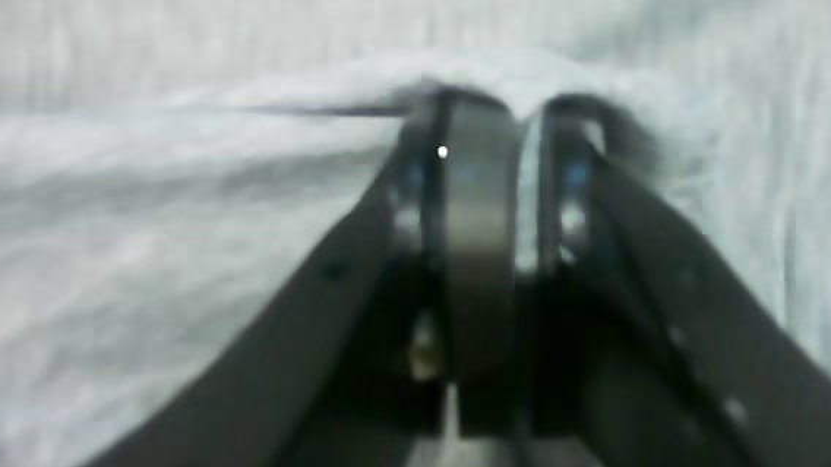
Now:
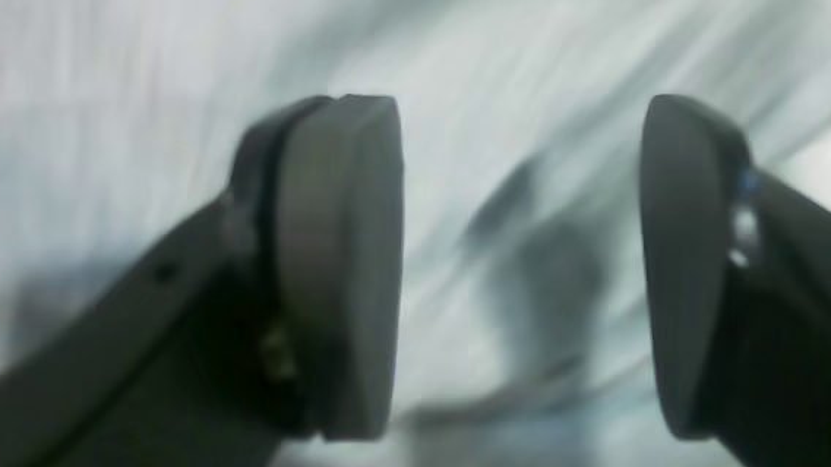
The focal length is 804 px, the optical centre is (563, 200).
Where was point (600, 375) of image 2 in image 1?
hidden
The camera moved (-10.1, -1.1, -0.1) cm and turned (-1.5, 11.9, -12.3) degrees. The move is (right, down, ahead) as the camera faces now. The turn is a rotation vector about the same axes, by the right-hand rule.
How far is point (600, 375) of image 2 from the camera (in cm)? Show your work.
Match in image 1: hidden, so can't triangulate
Estimated depth: about 16.0 cm
